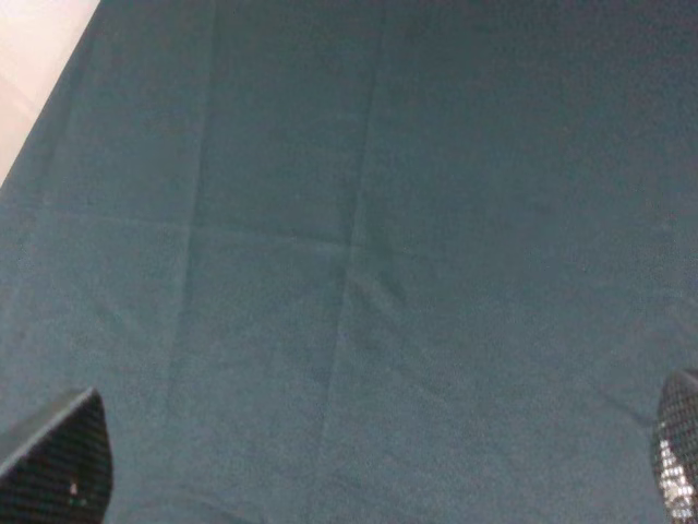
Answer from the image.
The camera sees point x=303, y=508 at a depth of 0.34 meters.
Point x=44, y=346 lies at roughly 0.38 meters from the camera.
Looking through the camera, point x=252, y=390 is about 0.37 meters away.
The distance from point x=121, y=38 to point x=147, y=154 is 0.12 meters.
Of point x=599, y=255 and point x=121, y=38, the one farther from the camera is point x=121, y=38.
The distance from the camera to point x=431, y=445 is 0.36 meters.
